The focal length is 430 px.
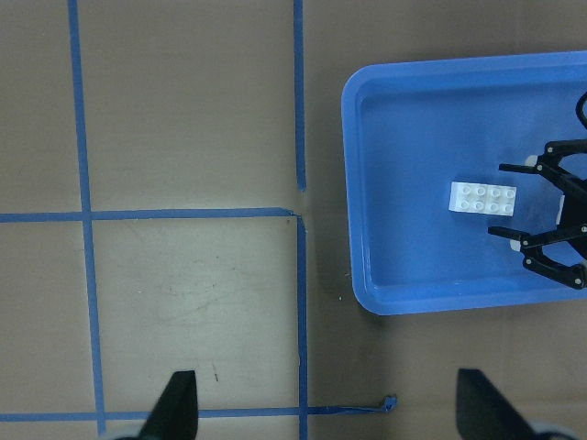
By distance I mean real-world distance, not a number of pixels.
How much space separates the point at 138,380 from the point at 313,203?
293 mm

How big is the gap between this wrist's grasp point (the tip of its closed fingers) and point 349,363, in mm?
363

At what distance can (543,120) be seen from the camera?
47.5 cm

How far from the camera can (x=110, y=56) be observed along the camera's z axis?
1.508 ft

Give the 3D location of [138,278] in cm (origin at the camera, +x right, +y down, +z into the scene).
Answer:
(-18.0, 6.5, 48.7)

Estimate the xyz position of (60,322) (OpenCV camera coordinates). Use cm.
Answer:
(-27.1, 11.6, 49.1)

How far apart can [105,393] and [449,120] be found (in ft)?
1.67

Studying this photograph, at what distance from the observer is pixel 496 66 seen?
440mm

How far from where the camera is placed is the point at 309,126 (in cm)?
47.2

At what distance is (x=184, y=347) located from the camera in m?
0.50

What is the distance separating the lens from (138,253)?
0.48 metres

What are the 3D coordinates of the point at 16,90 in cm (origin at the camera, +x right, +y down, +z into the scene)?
(-30.5, -14.3, 46.1)

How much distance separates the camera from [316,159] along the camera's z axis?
476mm

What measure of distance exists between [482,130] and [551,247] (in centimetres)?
15.7

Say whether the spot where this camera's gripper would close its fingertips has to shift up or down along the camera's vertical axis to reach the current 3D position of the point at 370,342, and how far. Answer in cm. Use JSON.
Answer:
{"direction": "down", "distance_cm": 8.5}

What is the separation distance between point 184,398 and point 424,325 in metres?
0.42

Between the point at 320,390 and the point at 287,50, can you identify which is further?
the point at 320,390

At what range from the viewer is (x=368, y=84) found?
0.45 metres

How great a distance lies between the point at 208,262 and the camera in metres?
0.49

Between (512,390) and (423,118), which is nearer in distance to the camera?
(423,118)

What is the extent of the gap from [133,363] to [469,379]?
45.2cm

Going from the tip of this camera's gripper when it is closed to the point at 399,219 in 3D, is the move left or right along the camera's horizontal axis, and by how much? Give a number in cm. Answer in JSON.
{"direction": "right", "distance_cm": 10.5}

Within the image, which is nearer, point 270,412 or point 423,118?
point 423,118

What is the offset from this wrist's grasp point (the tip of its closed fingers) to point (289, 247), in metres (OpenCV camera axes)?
(-0.020, -0.028, 0.326)

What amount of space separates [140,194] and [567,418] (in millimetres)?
574
